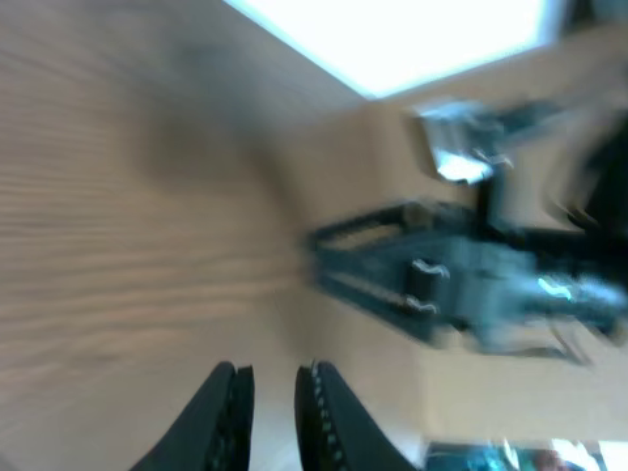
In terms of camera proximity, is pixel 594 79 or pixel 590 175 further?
pixel 594 79

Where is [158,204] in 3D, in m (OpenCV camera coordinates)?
(-0.128, -0.025, 0.340)

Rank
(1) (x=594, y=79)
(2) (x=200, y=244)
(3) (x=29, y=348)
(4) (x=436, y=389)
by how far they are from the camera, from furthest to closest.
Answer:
(4) (x=436, y=389) > (1) (x=594, y=79) > (2) (x=200, y=244) > (3) (x=29, y=348)

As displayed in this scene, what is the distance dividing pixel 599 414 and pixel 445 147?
0.912 meters

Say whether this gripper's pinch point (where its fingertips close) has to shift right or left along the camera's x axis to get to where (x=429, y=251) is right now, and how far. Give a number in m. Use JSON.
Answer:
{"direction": "right", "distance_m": 0.068}

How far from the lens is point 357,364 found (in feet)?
2.257

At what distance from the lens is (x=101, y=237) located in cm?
28.4

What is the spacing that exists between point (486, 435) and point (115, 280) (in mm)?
974

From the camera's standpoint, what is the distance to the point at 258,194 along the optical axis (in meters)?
0.493

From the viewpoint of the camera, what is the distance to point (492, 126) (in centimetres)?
23.6

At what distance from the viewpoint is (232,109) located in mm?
469

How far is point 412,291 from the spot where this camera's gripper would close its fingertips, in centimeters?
15.0

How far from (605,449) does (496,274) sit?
91.3cm

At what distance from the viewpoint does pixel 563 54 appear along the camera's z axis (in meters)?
0.863

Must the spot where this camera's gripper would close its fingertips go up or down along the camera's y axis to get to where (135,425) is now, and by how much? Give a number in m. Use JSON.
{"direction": "down", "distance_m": 0.099}

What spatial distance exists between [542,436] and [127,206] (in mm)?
994

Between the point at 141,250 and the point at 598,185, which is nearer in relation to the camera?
the point at 598,185

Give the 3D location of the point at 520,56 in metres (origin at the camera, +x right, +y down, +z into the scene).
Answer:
(0.414, -0.361, 0.894)

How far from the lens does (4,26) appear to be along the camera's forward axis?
0.243 metres

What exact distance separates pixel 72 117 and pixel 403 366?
821 mm

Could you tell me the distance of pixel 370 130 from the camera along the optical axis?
1019mm

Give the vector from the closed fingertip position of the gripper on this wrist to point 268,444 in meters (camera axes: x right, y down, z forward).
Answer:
(-0.037, 0.178, 0.332)

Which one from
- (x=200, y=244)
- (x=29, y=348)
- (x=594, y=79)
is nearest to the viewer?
(x=29, y=348)

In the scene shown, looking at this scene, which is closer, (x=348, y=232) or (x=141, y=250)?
(x=348, y=232)

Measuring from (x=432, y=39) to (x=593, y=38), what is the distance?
0.324 metres

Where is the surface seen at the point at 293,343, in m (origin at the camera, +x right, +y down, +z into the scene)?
(-0.025, 0.129, 0.510)

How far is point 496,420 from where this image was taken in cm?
98.0
